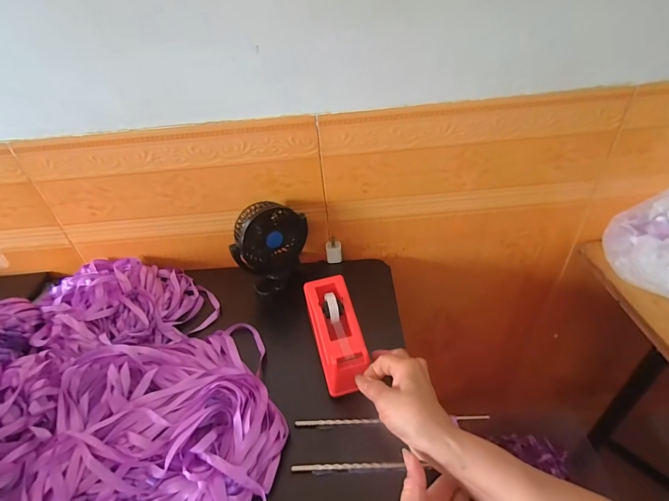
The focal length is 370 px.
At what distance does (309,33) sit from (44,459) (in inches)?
22.48

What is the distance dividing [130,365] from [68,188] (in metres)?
0.34

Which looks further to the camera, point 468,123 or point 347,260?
point 347,260

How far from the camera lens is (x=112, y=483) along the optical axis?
1.202 ft

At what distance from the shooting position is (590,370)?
929mm

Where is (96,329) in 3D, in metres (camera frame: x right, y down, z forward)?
(-0.331, 0.109, 0.516)

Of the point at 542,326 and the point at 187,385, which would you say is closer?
the point at 187,385

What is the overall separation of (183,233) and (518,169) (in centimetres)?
57.6

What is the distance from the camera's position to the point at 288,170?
58.4cm

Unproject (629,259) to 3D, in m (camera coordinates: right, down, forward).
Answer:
(0.472, 0.014, 0.594)

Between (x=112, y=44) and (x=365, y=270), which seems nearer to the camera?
(x=112, y=44)

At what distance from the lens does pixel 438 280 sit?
0.75 m

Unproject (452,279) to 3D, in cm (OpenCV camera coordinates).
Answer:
(23.8, 5.9, 74.9)

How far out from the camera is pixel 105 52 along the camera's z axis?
19.08 inches

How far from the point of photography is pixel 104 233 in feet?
2.15

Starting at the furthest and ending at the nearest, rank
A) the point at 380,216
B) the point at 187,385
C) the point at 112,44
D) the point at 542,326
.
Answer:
the point at 542,326
the point at 380,216
the point at 112,44
the point at 187,385

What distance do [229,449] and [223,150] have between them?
1.328 feet

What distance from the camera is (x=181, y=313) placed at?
59.0cm

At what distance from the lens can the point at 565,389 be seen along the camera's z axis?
100.4 cm

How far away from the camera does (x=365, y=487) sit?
1.259 feet

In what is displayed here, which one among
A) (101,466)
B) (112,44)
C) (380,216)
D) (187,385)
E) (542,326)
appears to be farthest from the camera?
(542,326)

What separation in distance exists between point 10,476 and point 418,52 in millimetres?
668

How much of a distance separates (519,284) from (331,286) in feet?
1.52
